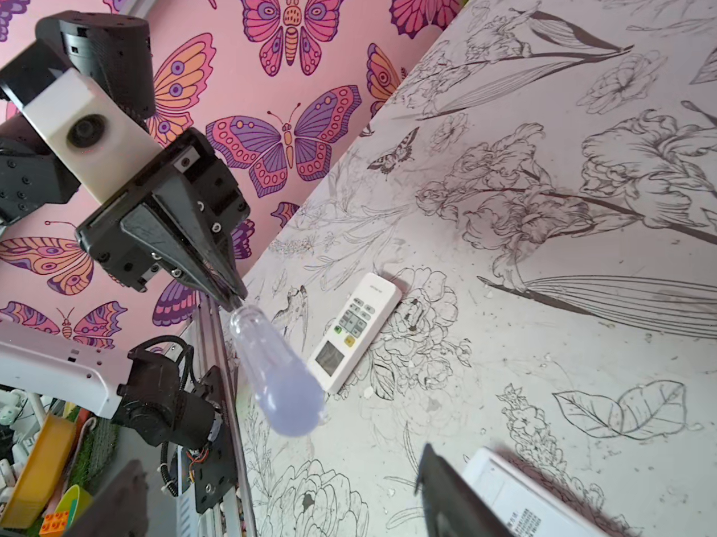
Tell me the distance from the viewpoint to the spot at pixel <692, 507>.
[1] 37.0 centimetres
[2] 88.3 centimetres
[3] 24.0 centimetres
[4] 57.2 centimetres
[3]
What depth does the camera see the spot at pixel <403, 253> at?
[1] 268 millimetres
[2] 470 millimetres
[2]
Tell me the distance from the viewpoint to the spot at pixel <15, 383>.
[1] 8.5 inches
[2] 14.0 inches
[2]
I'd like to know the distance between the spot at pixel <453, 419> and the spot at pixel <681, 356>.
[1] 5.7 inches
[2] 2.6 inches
[1]
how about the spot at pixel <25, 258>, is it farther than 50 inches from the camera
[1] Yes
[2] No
[2]
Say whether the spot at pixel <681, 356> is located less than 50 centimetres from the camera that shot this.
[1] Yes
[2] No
[1]
